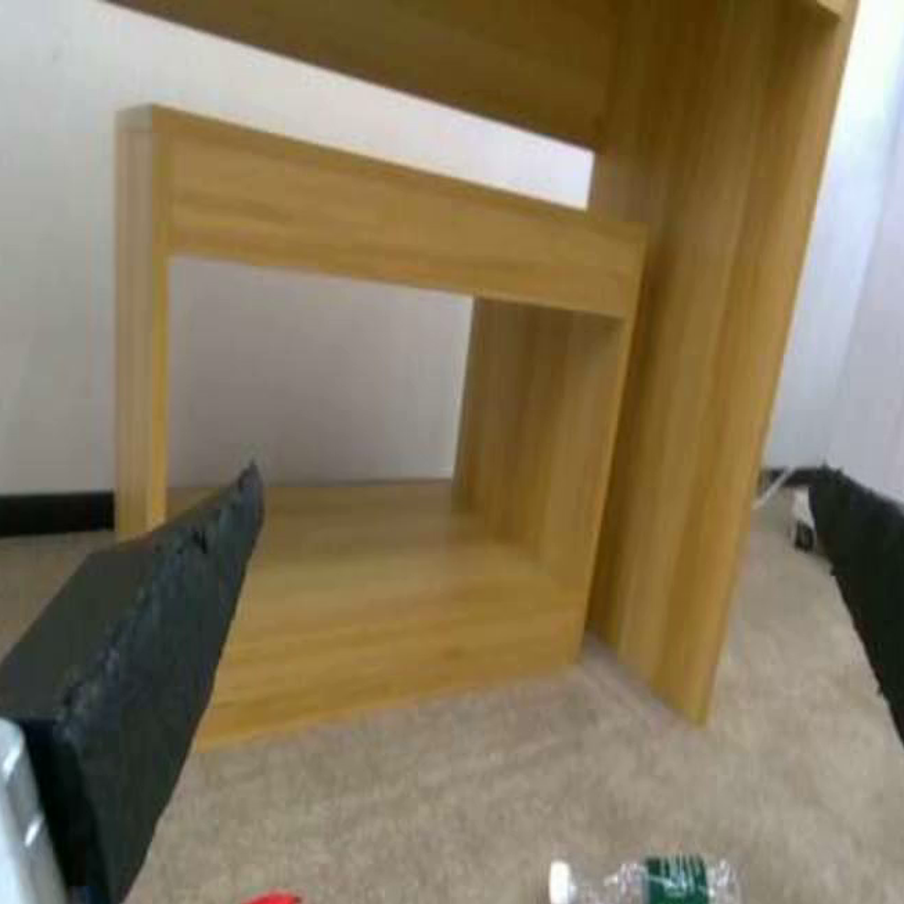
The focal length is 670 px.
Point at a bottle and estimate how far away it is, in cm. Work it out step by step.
Pixel: (666, 895)
Opposite edges: (550, 895), (739, 895)
Apparent span = 739 − 550 = 189 px
True span ≈ 17.0 cm
Depth = focal length × true span ÷ apparent span = 670 × 17.0 ÷ 189 = 60.3 cm
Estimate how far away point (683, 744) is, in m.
0.876
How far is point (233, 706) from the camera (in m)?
0.726
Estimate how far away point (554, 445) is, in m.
0.987
